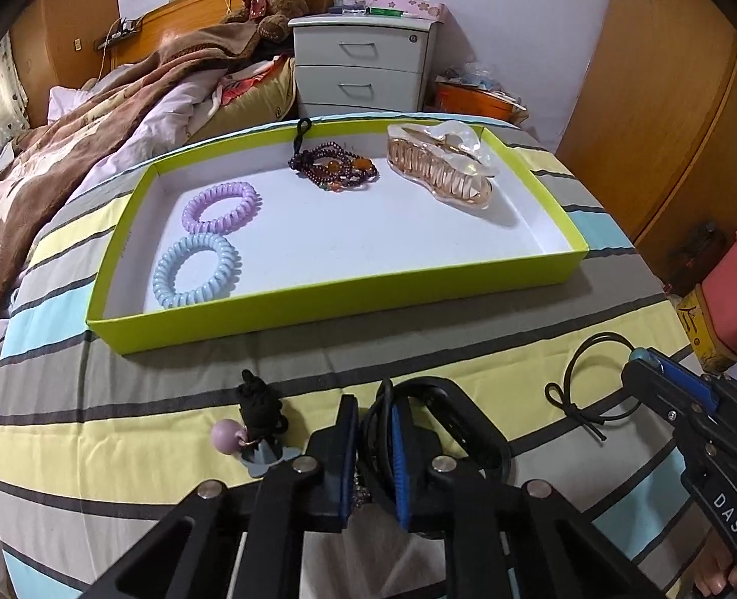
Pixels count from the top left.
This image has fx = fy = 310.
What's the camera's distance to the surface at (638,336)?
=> 15.6 centimeters
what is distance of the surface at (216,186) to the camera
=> 21.4 centimeters
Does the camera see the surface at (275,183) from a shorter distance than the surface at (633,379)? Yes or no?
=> no
